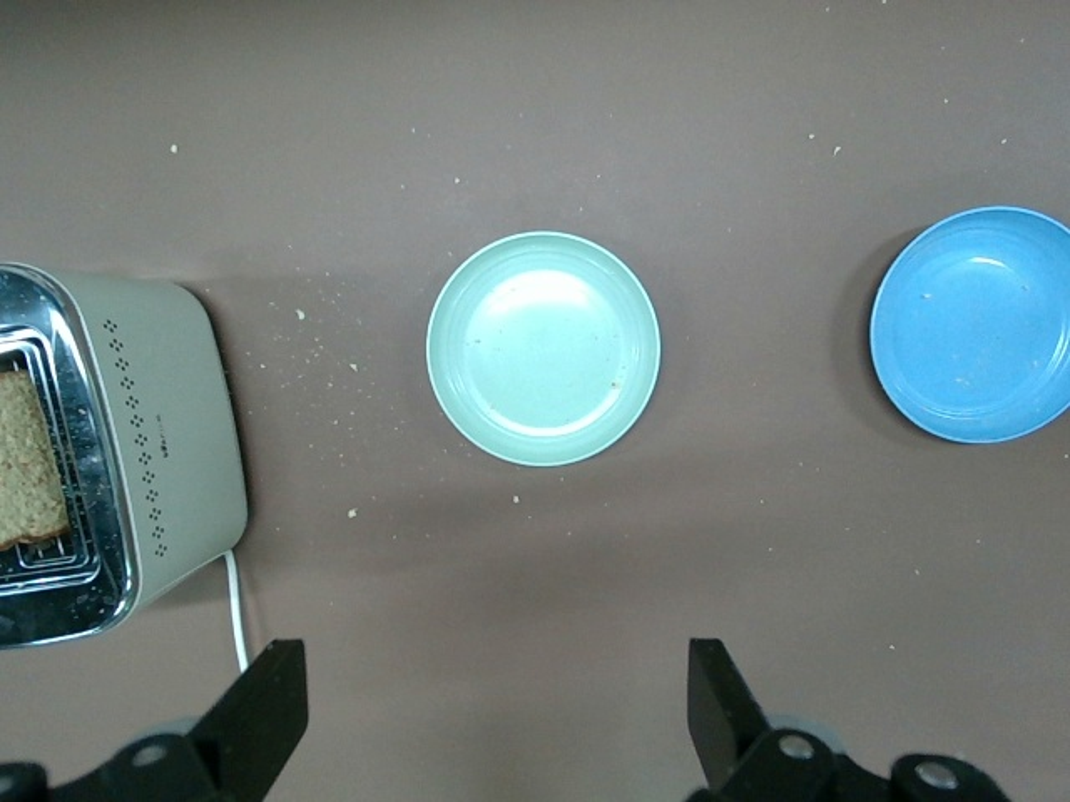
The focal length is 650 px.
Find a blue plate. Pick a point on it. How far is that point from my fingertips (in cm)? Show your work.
Where the fingertips would meet: at (499, 653), depth ≈ 16.4 cm
Blue plate: at (978, 326), depth ≈ 55.8 cm
Forward = object depth − fingertip depth = 55.8 − 16.4 = 39.4 cm
Right of the fingertips ≈ 39.2 cm
Down from the fingertips ≈ -13.3 cm
Straight-line distance = √(forward² + right² + down²) = √(39.4² + 39.2² + (-13.3)²) = 57.1 cm
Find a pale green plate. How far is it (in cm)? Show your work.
Position in the image: (544, 350)
Opposite edges: (427, 350), (661, 350)
Span in pixels = 661 − 427 = 234 px
Physical span ≈ 20.0 cm
Depth = focal length × physical span ÷ span in pixels = 650 × 20.0 ÷ 234 = 55.6 cm
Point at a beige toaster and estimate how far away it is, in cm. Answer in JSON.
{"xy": [159, 435], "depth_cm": 45.9}
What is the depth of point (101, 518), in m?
0.41
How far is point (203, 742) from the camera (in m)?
0.11
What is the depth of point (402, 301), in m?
0.57
